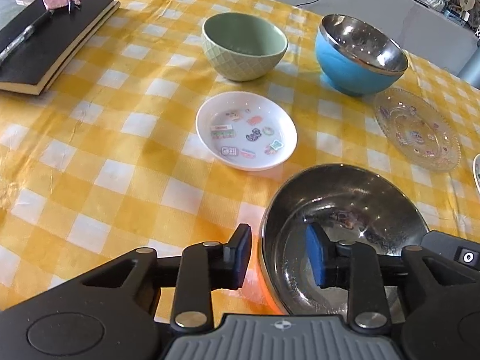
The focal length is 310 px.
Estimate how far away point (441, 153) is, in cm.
38.0
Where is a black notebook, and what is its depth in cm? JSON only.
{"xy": [41, 46], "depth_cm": 25.2}
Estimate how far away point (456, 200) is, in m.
0.339
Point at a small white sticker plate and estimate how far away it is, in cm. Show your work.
Position in the image: (246, 135)
Edge pixels: (196, 116), (296, 146)
Size in pixels = √((296 - 196)² + (146 - 116)²) = 104 px
Physical size ≈ 9.8 cm
Depth = focal length × physical size / size in pixels = 310 × 9.8 / 104 = 29.2 cm
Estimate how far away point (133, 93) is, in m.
0.284
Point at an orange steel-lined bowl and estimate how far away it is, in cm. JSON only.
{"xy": [342, 212], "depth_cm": 20.5}
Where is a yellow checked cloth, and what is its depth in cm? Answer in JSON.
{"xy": [96, 146], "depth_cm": 23.5}
